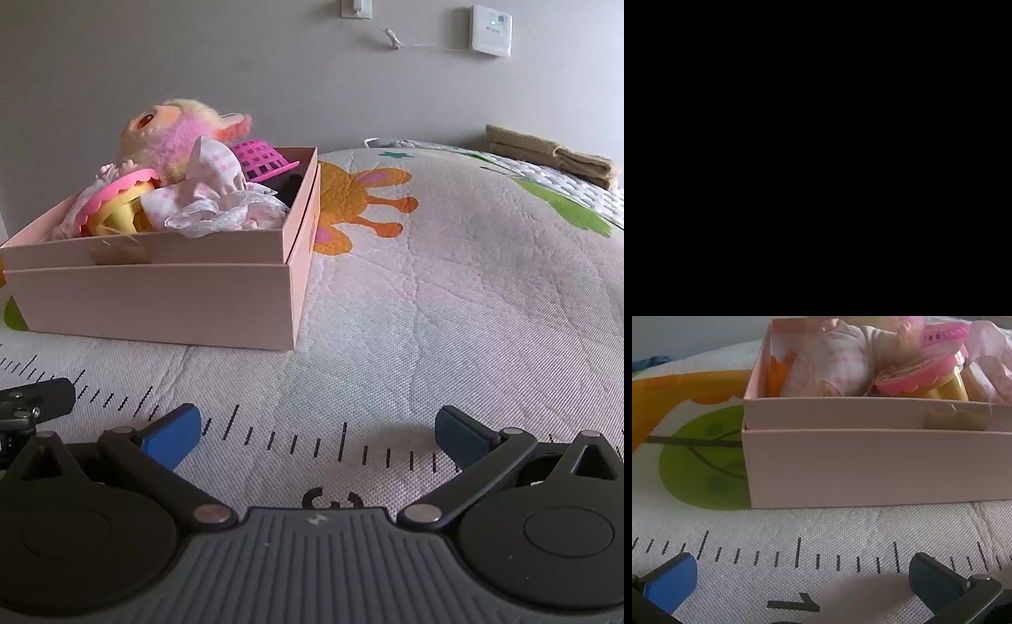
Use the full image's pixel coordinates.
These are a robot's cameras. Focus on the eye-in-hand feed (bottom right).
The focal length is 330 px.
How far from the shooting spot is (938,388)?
155mm

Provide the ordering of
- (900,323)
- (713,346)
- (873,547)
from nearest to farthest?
(873,547) → (900,323) → (713,346)

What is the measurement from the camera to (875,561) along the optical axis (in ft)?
0.518

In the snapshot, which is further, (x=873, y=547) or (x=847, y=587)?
(x=873, y=547)

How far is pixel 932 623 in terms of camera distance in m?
0.071

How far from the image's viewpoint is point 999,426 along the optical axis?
6.41 inches

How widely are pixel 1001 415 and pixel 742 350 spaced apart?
34.9 centimetres

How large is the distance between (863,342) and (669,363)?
12.34 inches

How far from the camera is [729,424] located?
26.0 cm

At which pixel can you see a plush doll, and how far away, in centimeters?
[858,332], 18.0 centimeters

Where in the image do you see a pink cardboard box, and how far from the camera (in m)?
(898, 469), 0.173 m

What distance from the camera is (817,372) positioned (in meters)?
0.173

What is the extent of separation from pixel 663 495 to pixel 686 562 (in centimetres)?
8.5

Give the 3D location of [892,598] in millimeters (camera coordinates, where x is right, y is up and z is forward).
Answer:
(32, -58, 140)

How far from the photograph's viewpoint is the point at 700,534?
0.167m

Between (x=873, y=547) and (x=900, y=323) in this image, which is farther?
(x=900, y=323)

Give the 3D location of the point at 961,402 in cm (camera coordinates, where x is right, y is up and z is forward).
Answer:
(7.0, 3.4, 15.4)

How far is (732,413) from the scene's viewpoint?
274 millimetres

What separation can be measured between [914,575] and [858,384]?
0.103 m
